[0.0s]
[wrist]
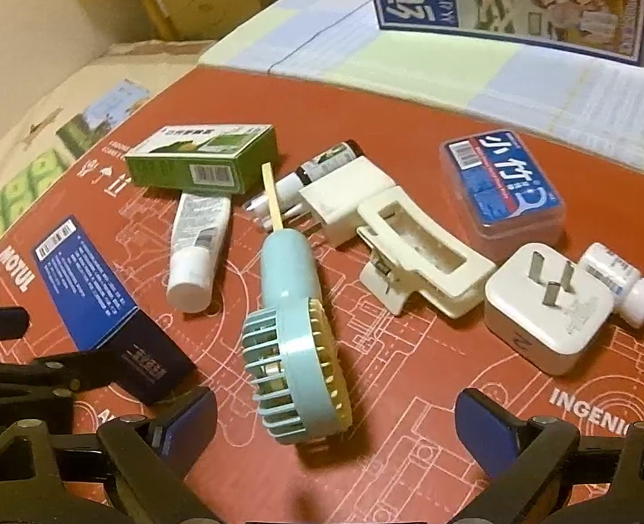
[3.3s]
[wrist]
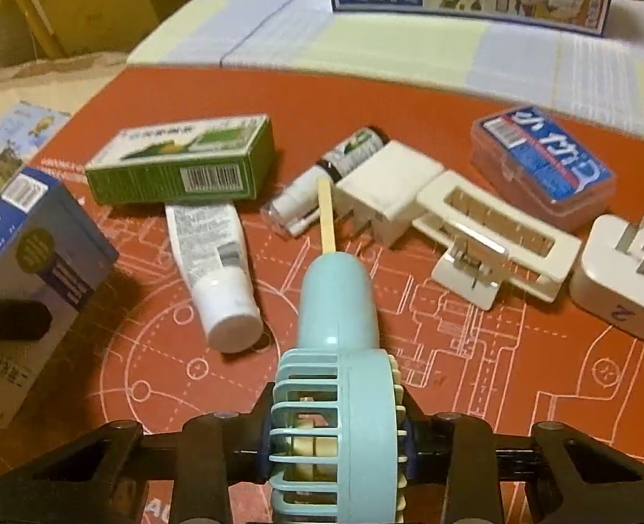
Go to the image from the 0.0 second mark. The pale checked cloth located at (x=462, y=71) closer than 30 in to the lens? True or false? True
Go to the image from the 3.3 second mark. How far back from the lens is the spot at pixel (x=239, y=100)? 14.2 in
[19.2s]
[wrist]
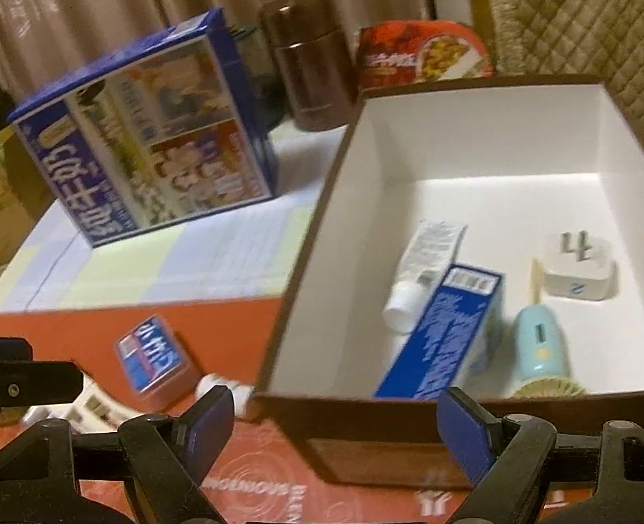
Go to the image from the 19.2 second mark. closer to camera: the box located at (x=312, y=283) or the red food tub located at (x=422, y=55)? The box
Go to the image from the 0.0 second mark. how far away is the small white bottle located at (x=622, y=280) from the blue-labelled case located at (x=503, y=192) 3.2 in
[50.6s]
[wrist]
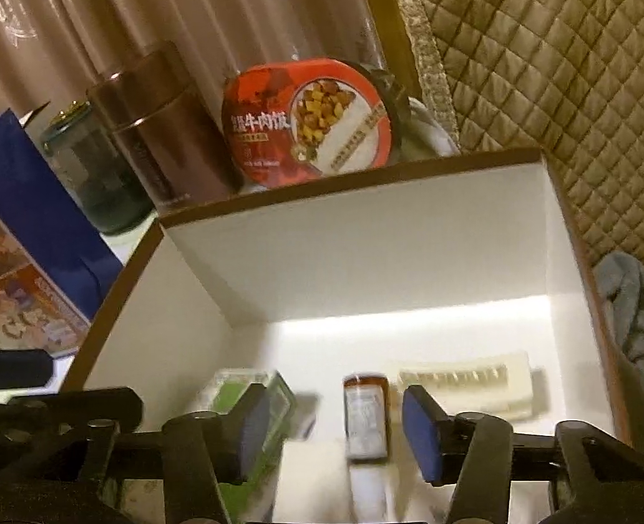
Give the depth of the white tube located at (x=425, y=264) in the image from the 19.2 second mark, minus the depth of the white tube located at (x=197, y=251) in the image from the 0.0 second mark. 4.3 in
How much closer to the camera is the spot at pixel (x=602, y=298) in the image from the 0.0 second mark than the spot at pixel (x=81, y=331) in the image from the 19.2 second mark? 11.2 in
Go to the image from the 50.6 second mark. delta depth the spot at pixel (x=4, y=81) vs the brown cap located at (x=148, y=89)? 35.8 in
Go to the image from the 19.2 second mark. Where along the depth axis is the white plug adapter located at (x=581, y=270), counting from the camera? 12.7 in
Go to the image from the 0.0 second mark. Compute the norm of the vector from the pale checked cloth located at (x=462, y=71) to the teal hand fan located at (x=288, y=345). 12.6 in
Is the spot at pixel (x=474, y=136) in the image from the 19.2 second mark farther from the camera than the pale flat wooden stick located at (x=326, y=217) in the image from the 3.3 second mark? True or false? True
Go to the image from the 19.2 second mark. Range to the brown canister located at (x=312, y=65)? 23.6 in
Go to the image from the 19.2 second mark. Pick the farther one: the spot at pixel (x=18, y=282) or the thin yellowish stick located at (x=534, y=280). The spot at pixel (x=18, y=282)
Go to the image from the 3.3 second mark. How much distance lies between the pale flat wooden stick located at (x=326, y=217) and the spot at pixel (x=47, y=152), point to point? 11.4 in
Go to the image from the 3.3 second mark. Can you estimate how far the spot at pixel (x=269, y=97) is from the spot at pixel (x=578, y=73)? 10.2 in
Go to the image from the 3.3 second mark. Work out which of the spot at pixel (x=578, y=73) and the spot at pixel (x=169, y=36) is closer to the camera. The spot at pixel (x=578, y=73)
